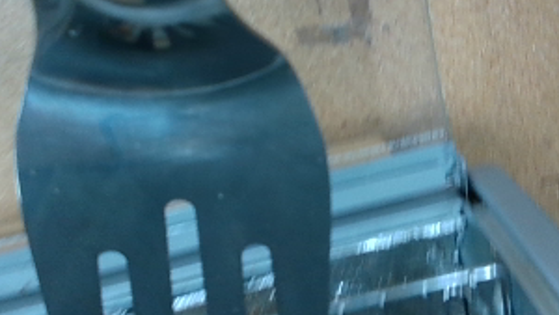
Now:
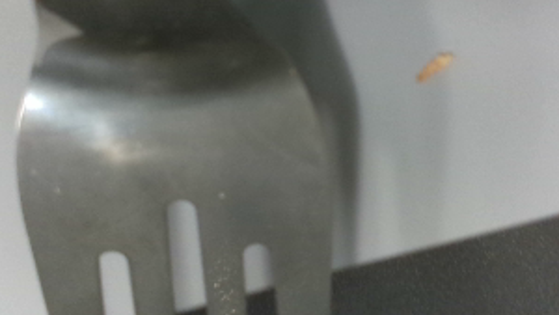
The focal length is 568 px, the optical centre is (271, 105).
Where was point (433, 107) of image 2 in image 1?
out of view
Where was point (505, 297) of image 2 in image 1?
out of view
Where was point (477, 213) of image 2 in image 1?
out of view
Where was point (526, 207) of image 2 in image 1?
out of view
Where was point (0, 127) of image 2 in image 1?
out of view
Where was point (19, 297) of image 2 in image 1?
out of view
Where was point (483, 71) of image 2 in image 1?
out of view
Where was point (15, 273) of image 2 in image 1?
out of view
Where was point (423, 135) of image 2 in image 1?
out of view
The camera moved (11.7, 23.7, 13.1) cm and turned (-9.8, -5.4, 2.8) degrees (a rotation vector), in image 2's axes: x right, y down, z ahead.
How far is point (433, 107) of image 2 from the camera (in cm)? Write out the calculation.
Match in image 1: out of view, so can't triangulate
Depth by eye ≈ 9.7 cm
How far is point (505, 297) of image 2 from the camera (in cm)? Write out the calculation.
Match in image 1: out of view, so can't triangulate
Depth by eye ≈ 26.8 cm
